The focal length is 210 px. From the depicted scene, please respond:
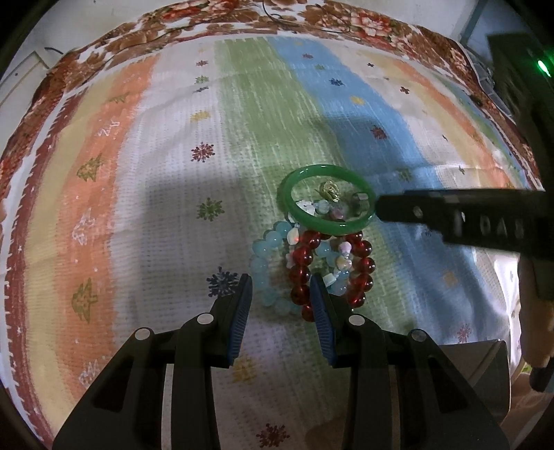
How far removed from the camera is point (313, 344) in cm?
12.6

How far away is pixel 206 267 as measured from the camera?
0.138 meters

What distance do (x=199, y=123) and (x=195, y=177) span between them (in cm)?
7.3

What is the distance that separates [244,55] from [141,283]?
14.39 inches

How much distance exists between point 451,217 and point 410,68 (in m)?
0.605

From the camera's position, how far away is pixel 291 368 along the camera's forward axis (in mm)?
118

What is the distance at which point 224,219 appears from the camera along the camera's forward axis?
15.4 cm

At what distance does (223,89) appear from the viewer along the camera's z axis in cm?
22.0

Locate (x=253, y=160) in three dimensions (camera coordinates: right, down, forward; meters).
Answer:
(-0.023, -0.059, 0.178)

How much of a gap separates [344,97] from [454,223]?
239 mm

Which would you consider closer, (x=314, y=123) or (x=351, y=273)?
(x=351, y=273)

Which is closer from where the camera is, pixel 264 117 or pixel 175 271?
pixel 175 271

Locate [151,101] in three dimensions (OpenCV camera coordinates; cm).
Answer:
(-17.0, -16.7, 20.5)

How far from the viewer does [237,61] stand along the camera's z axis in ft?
0.848

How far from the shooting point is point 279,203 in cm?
16.4

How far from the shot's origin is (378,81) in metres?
0.280

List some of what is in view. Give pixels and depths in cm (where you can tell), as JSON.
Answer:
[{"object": "red bead bracelet", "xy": [305, 273]}, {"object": "pale blue beads", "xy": [264, 256], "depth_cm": 14.6}]

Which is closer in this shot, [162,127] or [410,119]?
[162,127]
